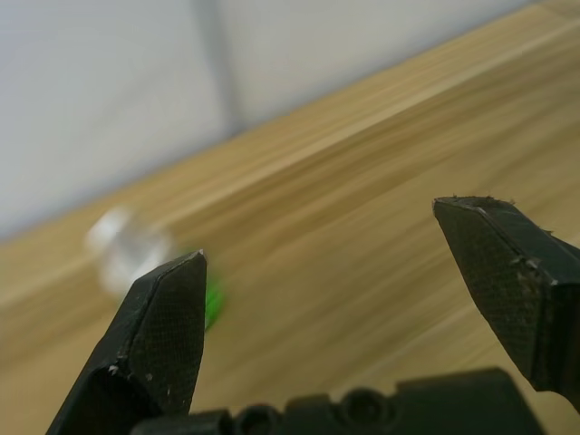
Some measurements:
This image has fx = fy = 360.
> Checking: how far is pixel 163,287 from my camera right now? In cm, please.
8 centimetres
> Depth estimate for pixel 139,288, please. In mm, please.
80 millimetres
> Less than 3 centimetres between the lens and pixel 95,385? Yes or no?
no
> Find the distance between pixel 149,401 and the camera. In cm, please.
7 centimetres
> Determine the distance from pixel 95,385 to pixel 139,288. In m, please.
0.02 metres
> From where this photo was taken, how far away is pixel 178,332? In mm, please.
79 millimetres
